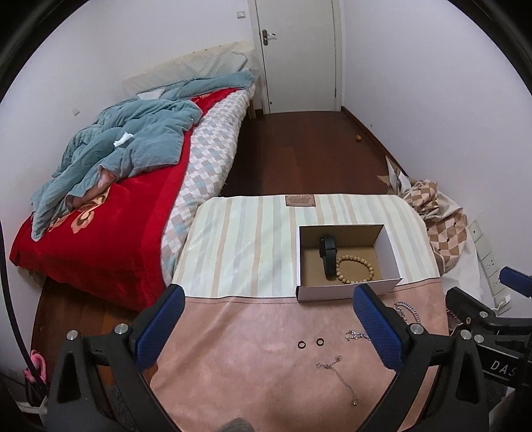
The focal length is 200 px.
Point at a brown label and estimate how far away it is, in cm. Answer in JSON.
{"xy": [292, 200], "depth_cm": 51.4}
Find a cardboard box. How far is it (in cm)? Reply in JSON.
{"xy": [368, 242], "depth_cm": 39.5}
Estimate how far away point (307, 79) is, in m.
1.802
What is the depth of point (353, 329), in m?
0.301
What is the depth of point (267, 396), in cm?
24.3
